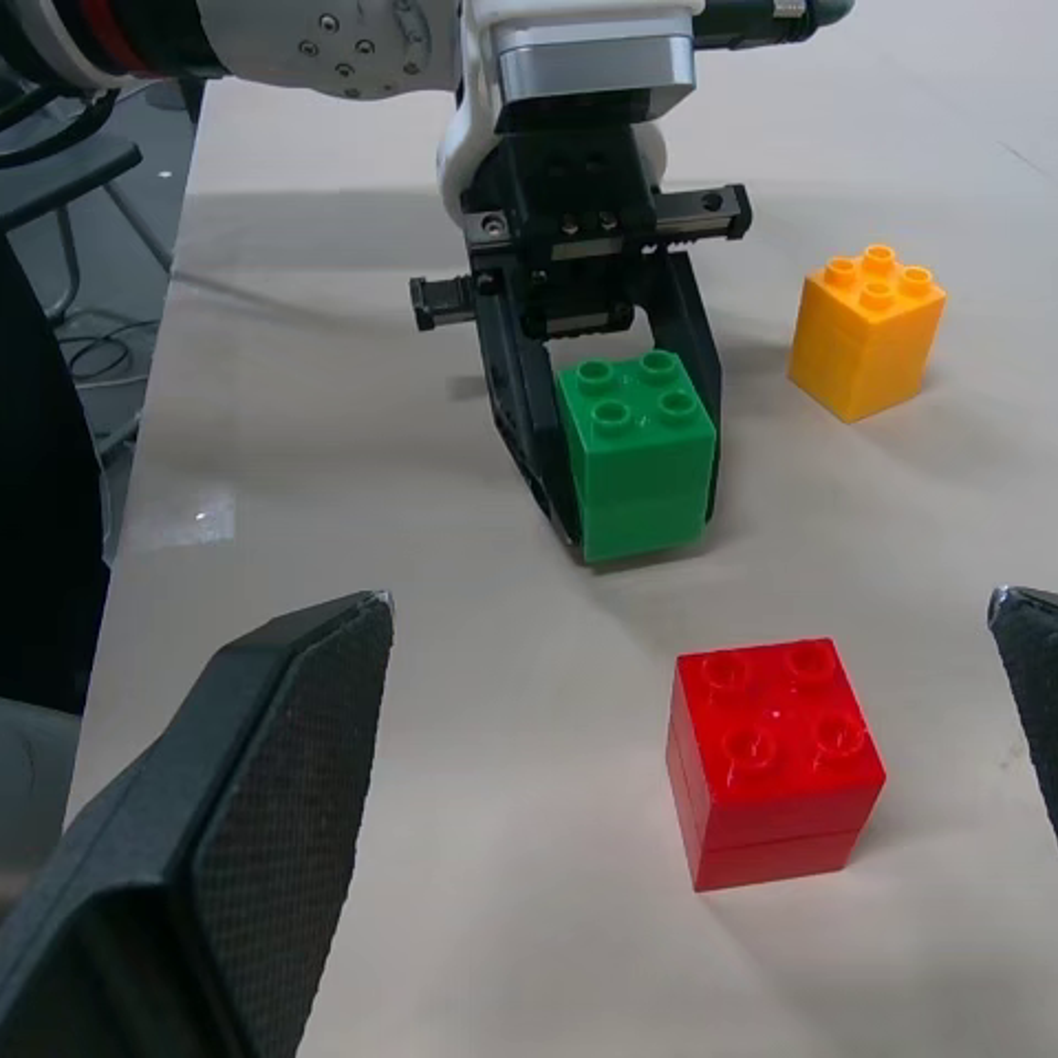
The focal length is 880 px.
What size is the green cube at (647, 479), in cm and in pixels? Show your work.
Real size: about 4.6 cm
Edges: (629, 362), (658, 549)
Apparent size = sqrt((658 - 629)^2 + (549 - 362)^2) = 189 px
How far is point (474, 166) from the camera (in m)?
0.219
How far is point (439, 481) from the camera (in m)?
0.245
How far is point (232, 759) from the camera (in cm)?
6.3
